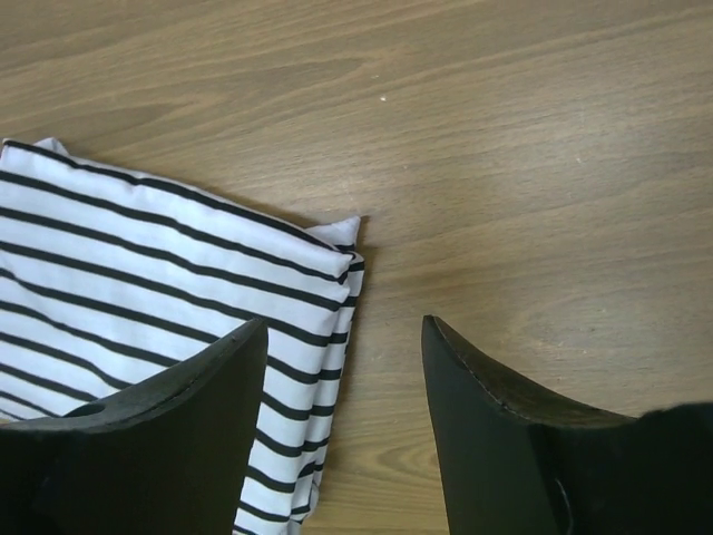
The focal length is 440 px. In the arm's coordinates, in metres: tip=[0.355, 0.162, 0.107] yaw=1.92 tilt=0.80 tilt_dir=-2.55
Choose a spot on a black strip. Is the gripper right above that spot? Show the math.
Black strip: at (23, 181)
Where the gripper would land: (387, 291)
Gap right in the picture ≈ -0.199 m
Gap up in the picture ≈ 0.061 m
Picture right, in the arm's axes = (cos(yaw), sin(yaw)) = (cos(1.92), sin(1.92)) = (-0.342, 0.940)
Picture up, in the arm's axes = (-sin(yaw), cos(yaw)) = (-0.940, -0.342)
Move = gap right * picture right + gap up * picture up = -0.199 * (-0.342, 0.940) + 0.061 * (-0.940, -0.342) = (0.011, -0.208) m
Goal = tip + move = (0.355, 0.162) + (0.011, -0.208) = (0.366, -0.046) m
Distance to move = sqrt(0.011^2 + (-0.208)^2) = 0.208 m
Lined up (within 0.02 m)? 0.208 >= 0.02, so no
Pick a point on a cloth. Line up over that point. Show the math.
Cloth: at (129, 268)
Where the gripper would land: (387, 291)
Gap right in the picture ≈ -0.143 m
Gap up in the picture ≈ 0.012 m
Picture right, in the arm's axes = (cos(yaw), sin(yaw)) = (cos(1.92), sin(1.92)) = (-0.342, 0.940)
Picture up, in the arm's axes = (-sin(yaw), cos(yaw)) = (-0.940, -0.342)
Move = gap right * picture right + gap up * picture up = -0.143 * (-0.342, 0.940) + 0.012 * (-0.940, -0.342) = (0.038, -0.139) m
Goal = tip + move = (0.355, 0.162) + (0.038, -0.139) = (0.393, 0.023) m
Distance to move = sqrt(0.038^2 + (-0.139)^2) = 0.144 m
Already lined up (within 0.02 m)? 0.144 >= 0.02, so no
